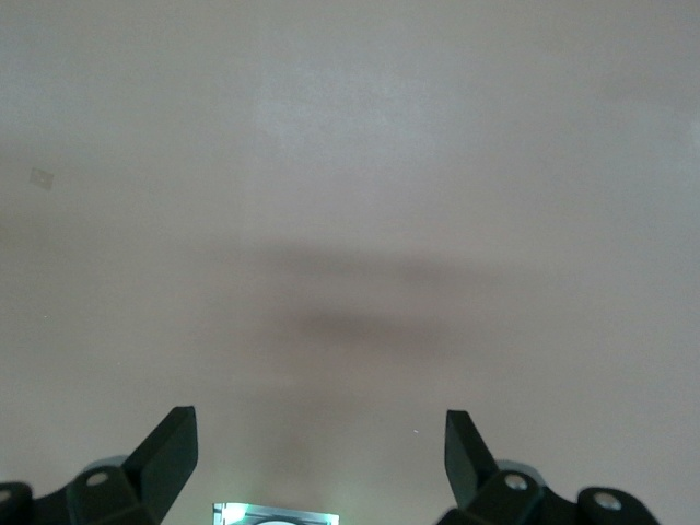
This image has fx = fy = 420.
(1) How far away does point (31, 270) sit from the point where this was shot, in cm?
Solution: About 57.7 cm
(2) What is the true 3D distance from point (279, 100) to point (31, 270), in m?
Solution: About 0.414 m
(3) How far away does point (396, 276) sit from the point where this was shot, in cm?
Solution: About 57.0 cm
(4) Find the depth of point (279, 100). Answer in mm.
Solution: About 530 mm
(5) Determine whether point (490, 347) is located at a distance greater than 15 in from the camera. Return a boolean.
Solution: True
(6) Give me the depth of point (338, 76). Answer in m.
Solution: About 0.523 m
